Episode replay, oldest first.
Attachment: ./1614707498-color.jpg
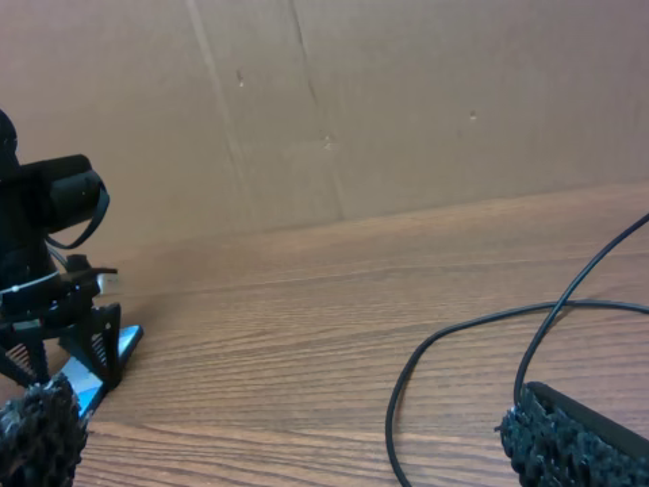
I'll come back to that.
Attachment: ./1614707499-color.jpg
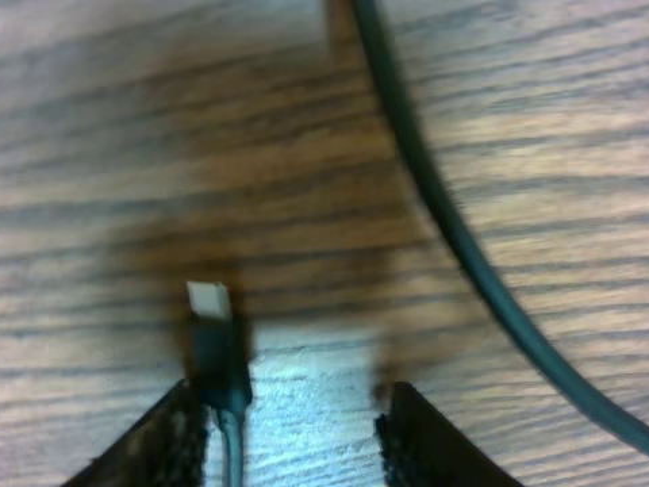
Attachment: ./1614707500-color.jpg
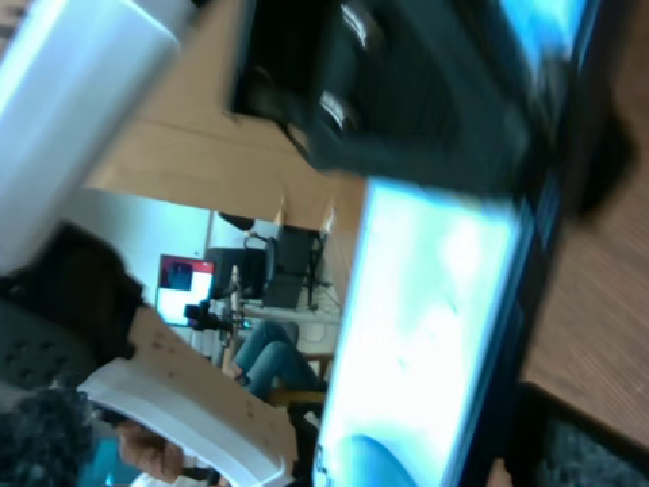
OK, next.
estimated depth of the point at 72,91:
20 centimetres
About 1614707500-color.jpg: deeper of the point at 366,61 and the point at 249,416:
The point at 249,416
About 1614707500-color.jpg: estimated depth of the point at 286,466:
37 centimetres
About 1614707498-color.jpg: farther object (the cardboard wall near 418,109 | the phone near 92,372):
The cardboard wall
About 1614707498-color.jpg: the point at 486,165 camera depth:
59 centimetres
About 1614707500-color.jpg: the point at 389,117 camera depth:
10 centimetres
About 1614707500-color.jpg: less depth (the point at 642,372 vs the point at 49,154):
The point at 49,154
